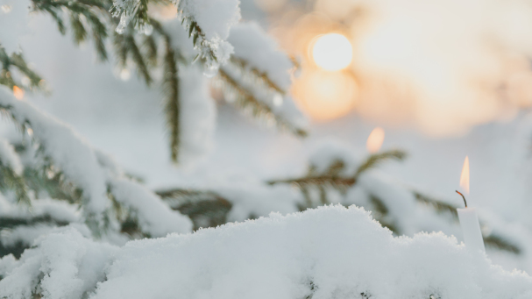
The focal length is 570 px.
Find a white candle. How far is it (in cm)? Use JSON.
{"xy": [469, 215], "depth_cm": 35.2}
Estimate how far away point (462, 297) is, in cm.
31.6
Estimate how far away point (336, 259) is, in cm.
32.1
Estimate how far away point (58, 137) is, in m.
0.50
